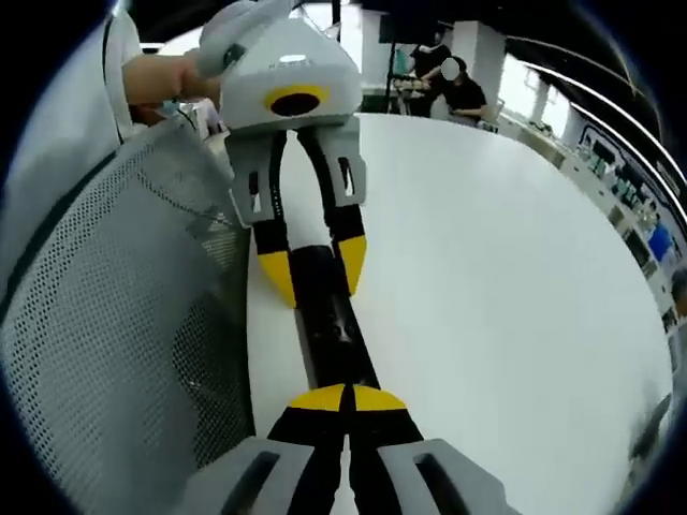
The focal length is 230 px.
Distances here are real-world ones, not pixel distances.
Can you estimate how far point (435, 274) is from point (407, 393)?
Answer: ~4.4 in
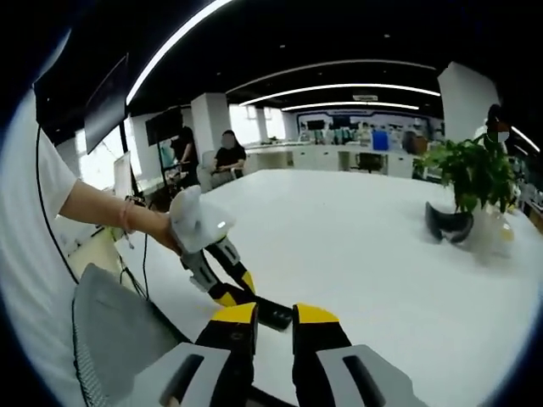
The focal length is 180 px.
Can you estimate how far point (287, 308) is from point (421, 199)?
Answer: ~28.3 in
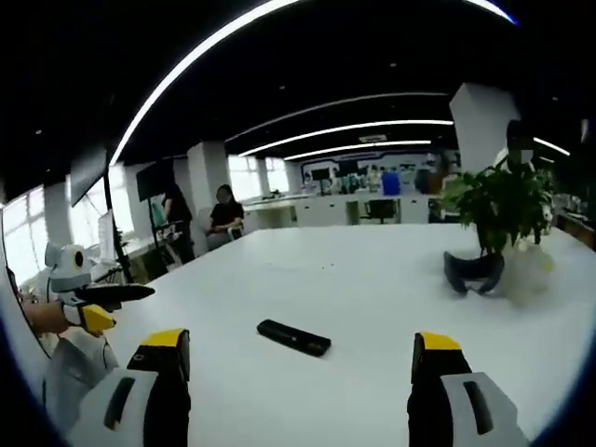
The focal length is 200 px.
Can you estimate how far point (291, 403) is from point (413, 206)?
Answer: ~105.0 in
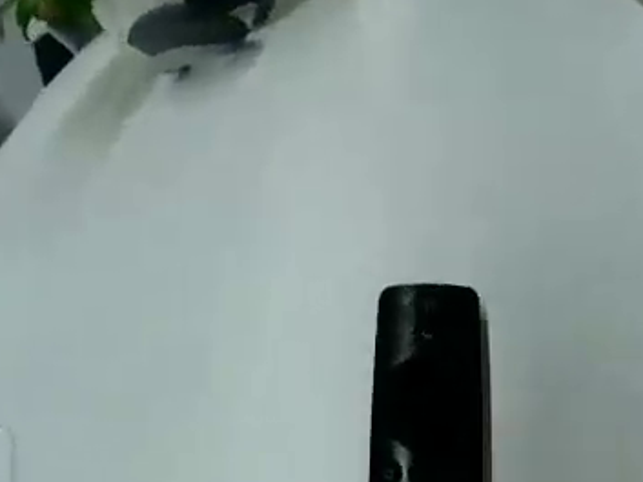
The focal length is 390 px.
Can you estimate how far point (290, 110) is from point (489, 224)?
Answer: ~5.9 in
